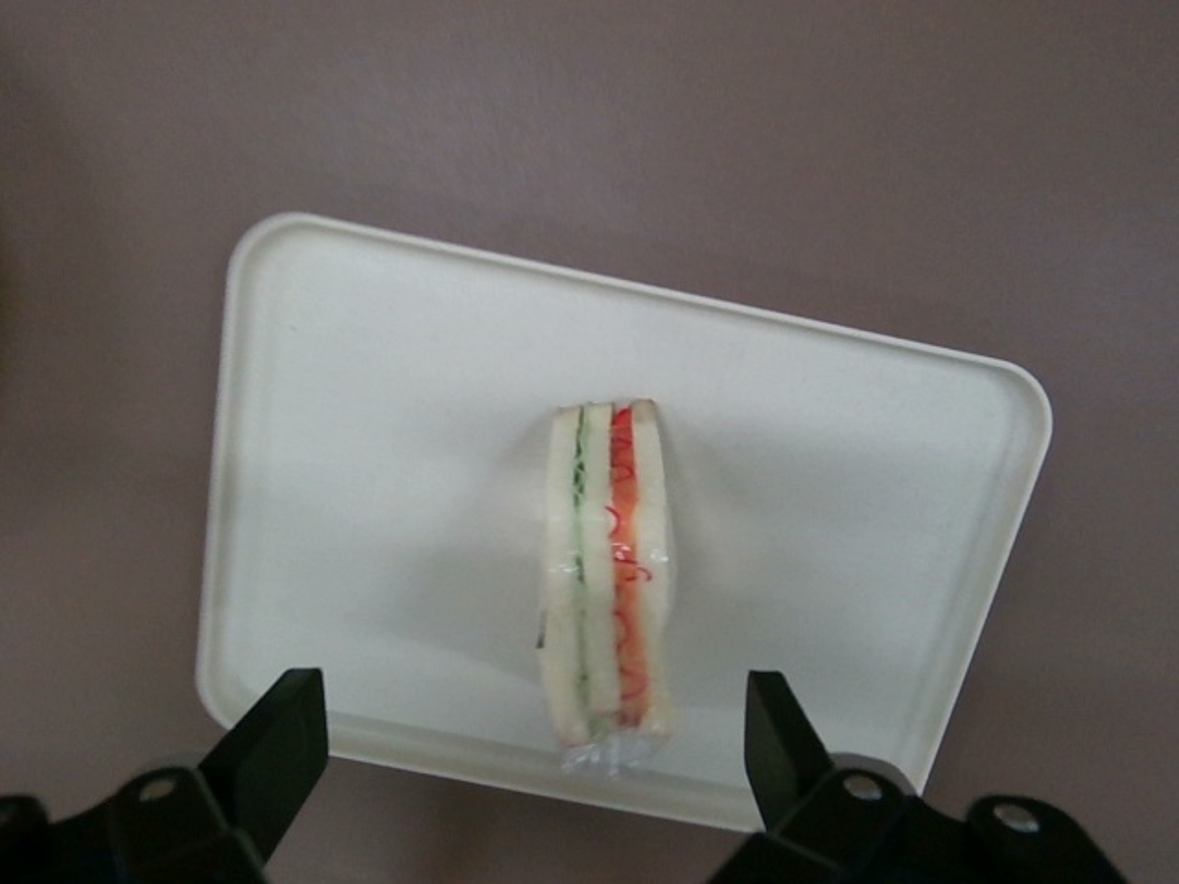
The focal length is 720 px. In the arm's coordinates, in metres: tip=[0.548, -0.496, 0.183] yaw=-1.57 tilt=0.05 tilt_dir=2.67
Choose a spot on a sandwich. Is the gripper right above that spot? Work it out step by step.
Sandwich: pixel (608, 581)
Where the gripper would land: (568, 520)
Error right in the picture: about 0.016 m
Error up in the picture: about -0.020 m
Picture right, in the arm's axes = (cos(yaw), sin(yaw)) = (cos(-1.57), sin(-1.57)) = (0.001, -1.000)
Picture up, in the arm's axes = (-sin(yaw), cos(yaw)) = (1.000, 0.001)
Move = error right * picture right + error up * picture up = 0.016 * (0.001, -1.000) + (-0.020) * (1.000, 0.001) = (-0.020, -0.016) m
New position = tip + move = (0.548, -0.496) + (-0.020, -0.016) = (0.528, -0.512) m
Length of the move = sqrt((-0.020)^2 + (-0.016)^2) = 0.026 m
Lined up (within 0.02 m)? 0.026 >= 0.02, so no
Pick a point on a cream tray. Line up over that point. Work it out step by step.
Cream tray: pixel (369, 463)
Where the gripper would land: (568, 520)
Error right in the picture: about -0.099 m
Error up in the picture: about 0.010 m
Picture right, in the arm's axes = (cos(yaw), sin(yaw)) = (cos(-1.57), sin(-1.57)) = (0.001, -1.000)
Picture up, in the arm's axes = (-sin(yaw), cos(yaw)) = (1.000, 0.001)
Move = error right * picture right + error up * picture up = -0.099 * (0.001, -1.000) + 0.010 * (1.000, 0.001) = (0.010, 0.099) m
New position = tip + move = (0.548, -0.496) + (0.010, 0.099) = (0.558, -0.397) m
Length of the move = sqrt(0.010^2 + 0.099^2) = 0.100 m
Lined up to begin with (within 0.02 m)? 0.100 >= 0.02, so no
